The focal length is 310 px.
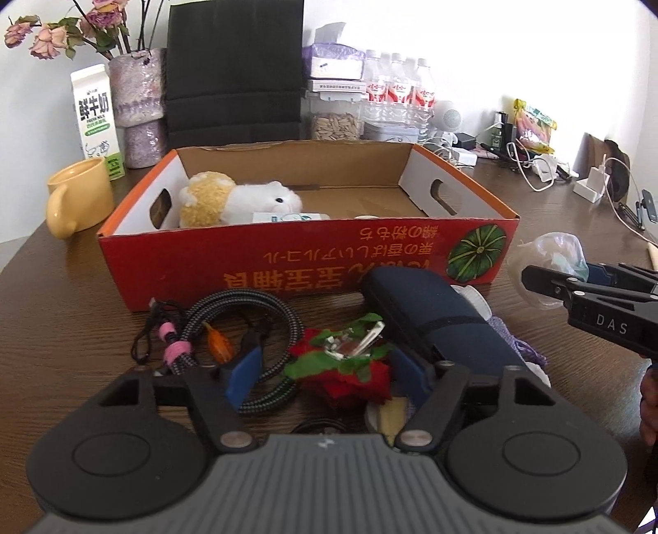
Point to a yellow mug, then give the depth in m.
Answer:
(76, 197), 0.285 m

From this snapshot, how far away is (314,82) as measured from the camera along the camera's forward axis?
1.482 ft

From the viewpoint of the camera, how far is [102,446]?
0.148 feet

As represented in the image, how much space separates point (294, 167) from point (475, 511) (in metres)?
0.404

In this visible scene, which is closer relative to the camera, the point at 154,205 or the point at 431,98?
the point at 154,205

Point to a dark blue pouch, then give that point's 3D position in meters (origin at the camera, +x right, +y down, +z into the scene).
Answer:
(436, 325), at (0.059, 0.027, 0.157)

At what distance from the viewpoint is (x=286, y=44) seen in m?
0.429

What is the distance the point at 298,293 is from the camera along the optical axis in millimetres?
227

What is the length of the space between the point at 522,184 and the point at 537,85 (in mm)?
440

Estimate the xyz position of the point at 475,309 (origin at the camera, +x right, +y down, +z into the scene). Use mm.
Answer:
(100, 23, 190)

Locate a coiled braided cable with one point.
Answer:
(243, 325)

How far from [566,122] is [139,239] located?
119.4 cm

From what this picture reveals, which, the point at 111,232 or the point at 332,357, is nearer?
the point at 332,357

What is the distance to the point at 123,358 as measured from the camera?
0.177 meters

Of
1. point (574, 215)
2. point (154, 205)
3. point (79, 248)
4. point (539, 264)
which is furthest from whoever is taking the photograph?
point (574, 215)

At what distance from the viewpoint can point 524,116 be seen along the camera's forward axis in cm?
66.8

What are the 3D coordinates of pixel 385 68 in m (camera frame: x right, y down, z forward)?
(0.130, -0.455, 0.560)

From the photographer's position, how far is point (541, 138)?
0.703 meters

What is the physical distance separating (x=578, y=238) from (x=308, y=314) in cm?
46.0

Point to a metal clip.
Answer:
(372, 334)

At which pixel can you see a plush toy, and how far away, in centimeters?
(235,201), 26.7 centimeters

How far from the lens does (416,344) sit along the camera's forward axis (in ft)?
0.499
